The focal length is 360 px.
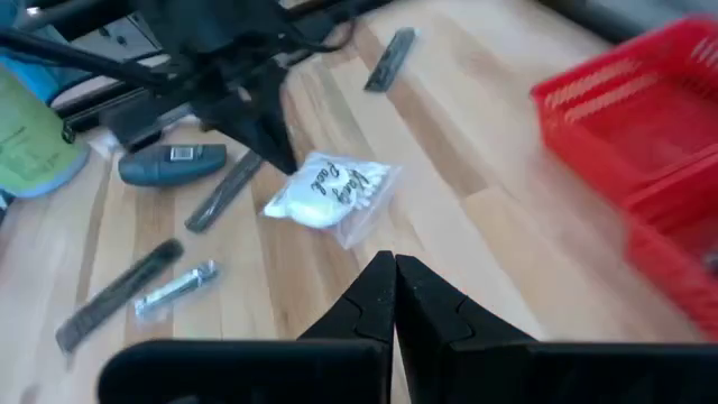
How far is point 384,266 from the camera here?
0.09 m

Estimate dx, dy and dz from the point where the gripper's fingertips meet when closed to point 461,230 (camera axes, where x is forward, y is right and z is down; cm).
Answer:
(18.5, 7.1, 0.3)

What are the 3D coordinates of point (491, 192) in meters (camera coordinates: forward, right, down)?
(0.308, 0.111, -0.010)

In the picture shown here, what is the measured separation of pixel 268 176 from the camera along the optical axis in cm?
38.7

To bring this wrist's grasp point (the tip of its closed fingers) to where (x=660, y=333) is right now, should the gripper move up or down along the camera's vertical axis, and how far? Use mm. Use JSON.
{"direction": "down", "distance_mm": 60}

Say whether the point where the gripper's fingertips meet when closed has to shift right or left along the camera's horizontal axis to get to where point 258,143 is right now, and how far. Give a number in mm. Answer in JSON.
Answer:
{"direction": "left", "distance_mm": 87}

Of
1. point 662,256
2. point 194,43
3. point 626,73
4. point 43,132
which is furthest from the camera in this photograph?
point 43,132

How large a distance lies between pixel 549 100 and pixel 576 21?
21.3 cm

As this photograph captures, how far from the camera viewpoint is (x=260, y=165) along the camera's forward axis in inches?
15.81

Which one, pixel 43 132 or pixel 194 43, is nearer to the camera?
pixel 194 43

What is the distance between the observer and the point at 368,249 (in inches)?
12.00

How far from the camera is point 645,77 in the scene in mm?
320

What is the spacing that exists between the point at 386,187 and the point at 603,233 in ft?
0.57

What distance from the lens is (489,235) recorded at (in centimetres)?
28.6

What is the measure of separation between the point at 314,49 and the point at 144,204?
264 millimetres

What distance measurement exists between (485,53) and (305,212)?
285mm

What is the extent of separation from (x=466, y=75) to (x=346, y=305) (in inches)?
15.43

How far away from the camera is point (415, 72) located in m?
0.43

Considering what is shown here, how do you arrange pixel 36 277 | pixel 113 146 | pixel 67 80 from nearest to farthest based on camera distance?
pixel 36 277 < pixel 113 146 < pixel 67 80

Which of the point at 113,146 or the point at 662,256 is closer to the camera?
the point at 662,256

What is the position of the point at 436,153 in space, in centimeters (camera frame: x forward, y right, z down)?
(34.9, 7.3, -4.8)

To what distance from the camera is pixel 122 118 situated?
0.22m

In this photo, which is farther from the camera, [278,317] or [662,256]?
[278,317]

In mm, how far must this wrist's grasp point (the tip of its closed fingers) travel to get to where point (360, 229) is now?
210

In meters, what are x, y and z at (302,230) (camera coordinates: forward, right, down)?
(0.334, -0.053, 0.024)

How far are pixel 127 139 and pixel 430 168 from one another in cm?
23.9

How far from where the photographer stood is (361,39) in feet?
1.66
